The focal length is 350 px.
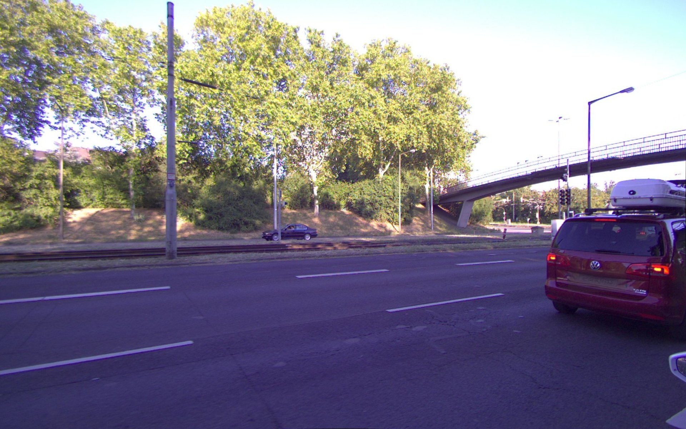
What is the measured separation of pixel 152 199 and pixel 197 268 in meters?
34.4

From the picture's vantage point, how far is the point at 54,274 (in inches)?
297

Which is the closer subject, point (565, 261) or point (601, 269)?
point (601, 269)

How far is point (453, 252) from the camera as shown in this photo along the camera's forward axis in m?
13.7

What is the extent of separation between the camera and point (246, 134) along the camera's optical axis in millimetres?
33483

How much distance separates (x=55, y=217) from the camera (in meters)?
30.2

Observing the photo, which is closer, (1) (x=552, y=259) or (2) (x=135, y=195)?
(1) (x=552, y=259)

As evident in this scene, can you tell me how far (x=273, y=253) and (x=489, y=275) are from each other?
6.93 meters

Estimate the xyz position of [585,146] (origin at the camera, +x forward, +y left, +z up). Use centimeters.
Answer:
(3160, -2156, 606)

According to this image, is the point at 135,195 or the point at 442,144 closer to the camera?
the point at 135,195

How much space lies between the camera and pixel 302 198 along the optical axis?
47.0m

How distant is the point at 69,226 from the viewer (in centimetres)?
2942

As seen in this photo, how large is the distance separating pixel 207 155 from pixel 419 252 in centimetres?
3546

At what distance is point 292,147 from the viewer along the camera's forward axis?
5002 cm

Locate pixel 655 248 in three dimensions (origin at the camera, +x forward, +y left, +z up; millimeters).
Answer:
(4502, -3963, -389)

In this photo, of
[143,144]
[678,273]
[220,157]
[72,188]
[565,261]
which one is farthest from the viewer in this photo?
[220,157]

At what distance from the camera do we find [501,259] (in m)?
12.1

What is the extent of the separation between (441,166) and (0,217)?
193 feet

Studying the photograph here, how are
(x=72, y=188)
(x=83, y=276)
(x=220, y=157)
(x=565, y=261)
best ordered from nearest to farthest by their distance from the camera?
(x=565, y=261) → (x=83, y=276) → (x=72, y=188) → (x=220, y=157)

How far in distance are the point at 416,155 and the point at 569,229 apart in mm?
51789

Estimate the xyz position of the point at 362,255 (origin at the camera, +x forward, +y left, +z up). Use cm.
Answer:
(1208, -57, -127)

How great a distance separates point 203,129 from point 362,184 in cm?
2099

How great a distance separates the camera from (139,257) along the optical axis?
1038 cm
